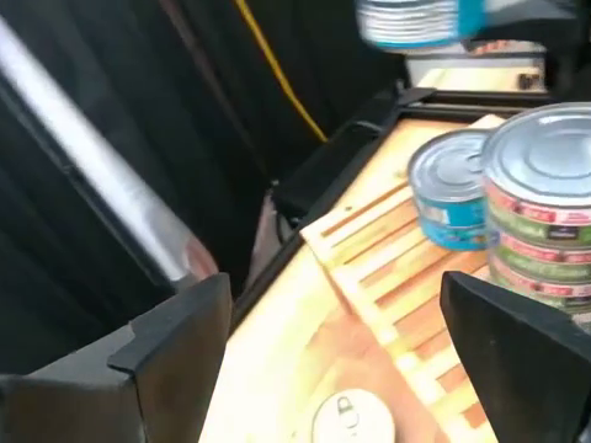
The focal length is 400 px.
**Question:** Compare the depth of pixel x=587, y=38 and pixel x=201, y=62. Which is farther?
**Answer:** I think pixel x=201, y=62.

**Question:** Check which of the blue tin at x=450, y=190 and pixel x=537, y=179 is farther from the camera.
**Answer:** The blue tin at x=450, y=190, I'd say.

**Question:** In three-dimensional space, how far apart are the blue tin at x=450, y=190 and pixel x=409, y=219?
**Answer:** That's roughly 4.1 in.

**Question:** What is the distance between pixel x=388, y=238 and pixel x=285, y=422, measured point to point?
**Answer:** Around 10.1 in, point to point.

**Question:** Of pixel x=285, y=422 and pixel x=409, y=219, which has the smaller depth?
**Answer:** It looks like pixel x=409, y=219 is nearer.

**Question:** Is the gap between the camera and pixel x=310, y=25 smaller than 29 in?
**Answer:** No.

